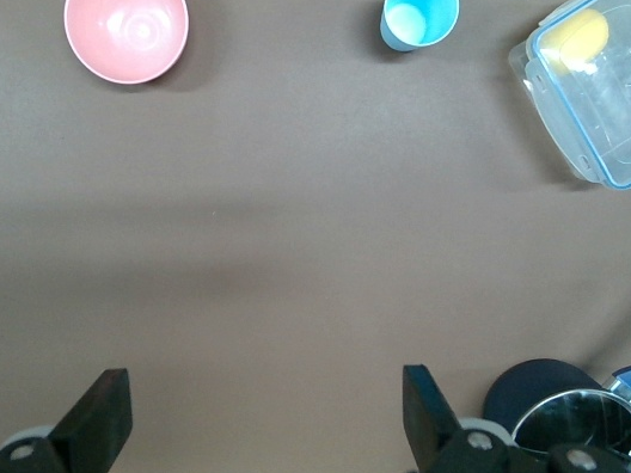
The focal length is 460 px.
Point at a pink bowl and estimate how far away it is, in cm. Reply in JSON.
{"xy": [124, 5], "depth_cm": 52.1}
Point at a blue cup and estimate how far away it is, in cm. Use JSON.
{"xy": [420, 16], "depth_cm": 53.2}
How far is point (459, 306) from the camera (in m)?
0.588
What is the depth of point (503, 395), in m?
0.569
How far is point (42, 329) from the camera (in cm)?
59.2
